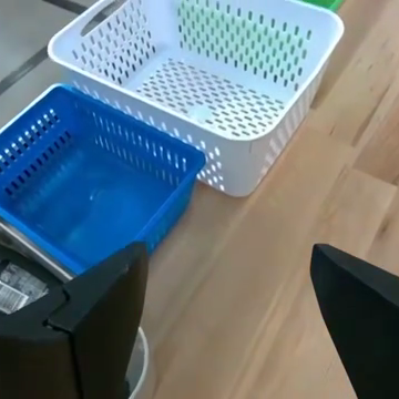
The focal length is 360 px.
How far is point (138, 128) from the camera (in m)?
0.267
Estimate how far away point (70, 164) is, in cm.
32.1
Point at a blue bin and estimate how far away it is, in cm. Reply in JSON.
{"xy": [80, 182], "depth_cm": 31.1}
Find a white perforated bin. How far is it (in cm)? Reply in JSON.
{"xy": [207, 77], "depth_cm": 36.4}
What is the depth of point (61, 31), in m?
0.282
